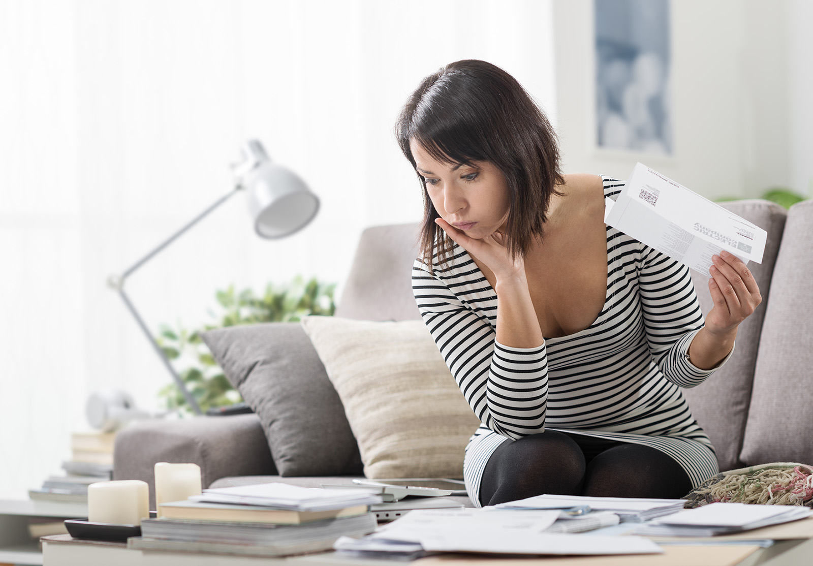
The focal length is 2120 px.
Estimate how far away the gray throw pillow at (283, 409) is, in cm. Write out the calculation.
Opposite edges: (248, 325), (334, 475)
Physical size ~ 28.6 cm
Size in the image = sqrt((334 - 248)**2 + (475 - 325)**2) = 173 px
Distance from the camera = focal length * physical size / size in the image = 2120 * 28.6 / 173 = 350.5 cm
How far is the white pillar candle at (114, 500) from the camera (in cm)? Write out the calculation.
Opposite edges: (87, 502), (148, 502)
Physical size ~ 7.5 cm
Size in the image = 148 - 87 = 61 px
Distance from the camera = focal length * physical size / size in the image = 2120 * 7.5 / 61 = 260.7 cm
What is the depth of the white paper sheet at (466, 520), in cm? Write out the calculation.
Opposite edges: (378, 528), (559, 515)
Physical size ~ 21.6 cm
Size in the image = sqrt((559 - 378)**2 + (528 - 515)**2) = 181 px
Distance from the camera = focal length * physical size / size in the image = 2120 * 21.6 / 181 = 253.0 cm
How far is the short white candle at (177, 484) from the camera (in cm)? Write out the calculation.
Opposite edges: (157, 462), (157, 511)
Physical size ~ 6.1 cm
Size in the image = 511 - 462 = 49 px
Distance from the camera = focal length * physical size / size in the image = 2120 * 6.1 / 49 = 263.9 cm
